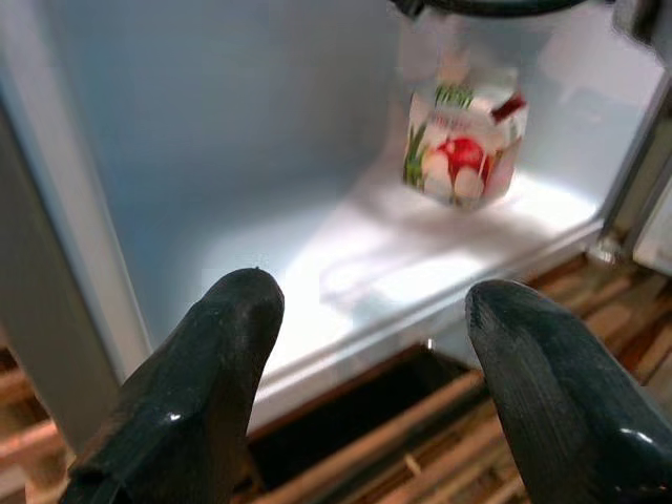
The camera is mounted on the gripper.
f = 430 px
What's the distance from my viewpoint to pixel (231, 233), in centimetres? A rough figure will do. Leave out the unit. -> 30
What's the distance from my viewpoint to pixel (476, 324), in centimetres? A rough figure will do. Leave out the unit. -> 10
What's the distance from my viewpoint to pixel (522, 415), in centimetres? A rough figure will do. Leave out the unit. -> 7
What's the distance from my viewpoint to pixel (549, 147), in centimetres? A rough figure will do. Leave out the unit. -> 37
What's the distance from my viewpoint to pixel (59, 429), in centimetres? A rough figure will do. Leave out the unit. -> 15
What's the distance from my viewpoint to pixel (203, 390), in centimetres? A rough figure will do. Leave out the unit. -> 6
